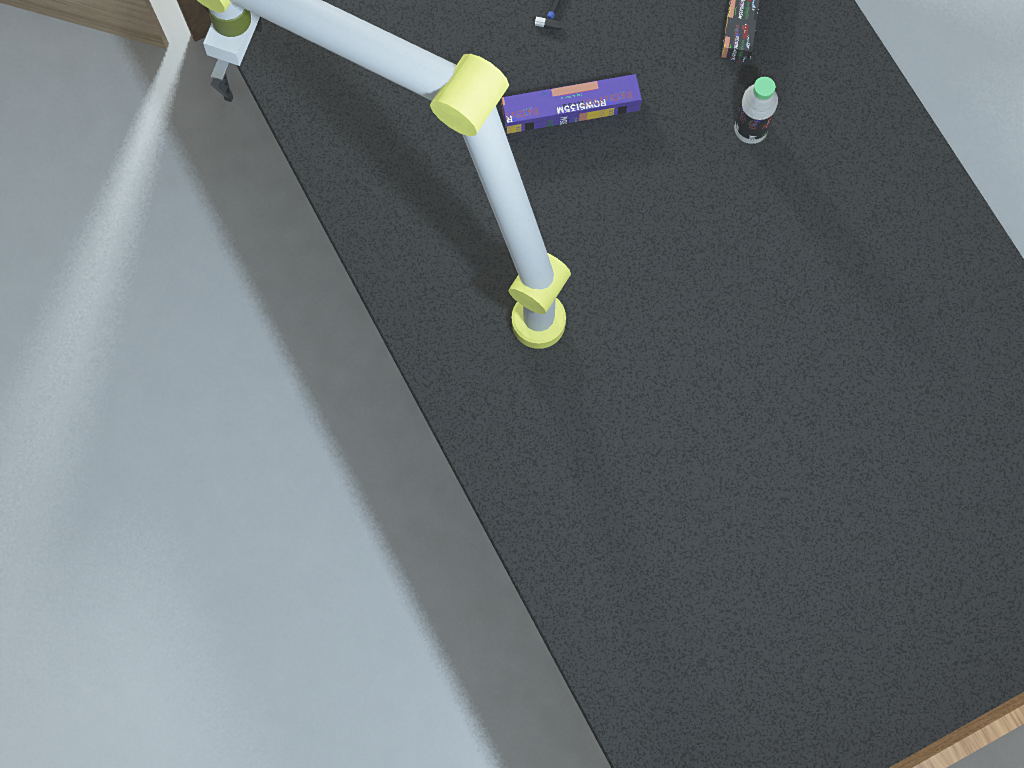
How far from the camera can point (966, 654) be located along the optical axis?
2253mm

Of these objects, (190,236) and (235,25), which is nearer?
(235,25)

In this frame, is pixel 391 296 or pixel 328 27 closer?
pixel 328 27

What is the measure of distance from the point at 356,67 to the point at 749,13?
0.608 metres

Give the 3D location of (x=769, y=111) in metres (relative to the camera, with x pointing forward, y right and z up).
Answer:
(2.357, 0.375, 0.397)

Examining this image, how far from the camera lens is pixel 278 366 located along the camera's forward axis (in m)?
3.116

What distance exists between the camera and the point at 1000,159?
3216 mm

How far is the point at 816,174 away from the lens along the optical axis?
2443 millimetres

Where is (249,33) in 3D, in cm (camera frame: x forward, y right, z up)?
(199.0, -32.3, 43.1)

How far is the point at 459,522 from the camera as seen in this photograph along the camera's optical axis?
3.033 meters

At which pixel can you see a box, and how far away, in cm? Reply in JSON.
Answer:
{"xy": [571, 103], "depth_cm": 243.4}

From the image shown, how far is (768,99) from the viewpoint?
2.338 metres

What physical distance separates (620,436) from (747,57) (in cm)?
62.5

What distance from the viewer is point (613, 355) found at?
7.777 ft

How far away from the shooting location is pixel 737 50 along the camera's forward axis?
2459 millimetres

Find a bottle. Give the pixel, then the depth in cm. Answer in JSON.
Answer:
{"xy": [756, 111], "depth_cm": 235.5}

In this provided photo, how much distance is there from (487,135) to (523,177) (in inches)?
25.85

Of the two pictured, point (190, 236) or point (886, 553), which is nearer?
point (886, 553)

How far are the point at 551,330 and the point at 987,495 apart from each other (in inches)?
26.22
